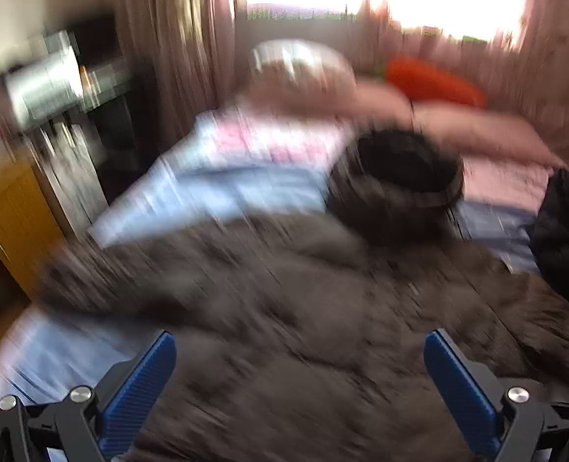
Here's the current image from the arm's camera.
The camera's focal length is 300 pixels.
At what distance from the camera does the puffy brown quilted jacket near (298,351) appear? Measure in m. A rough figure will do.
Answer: 0.39 meters
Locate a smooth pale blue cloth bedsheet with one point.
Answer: (210,194)
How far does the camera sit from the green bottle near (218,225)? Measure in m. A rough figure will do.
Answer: no green bottle in this image
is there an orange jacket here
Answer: no
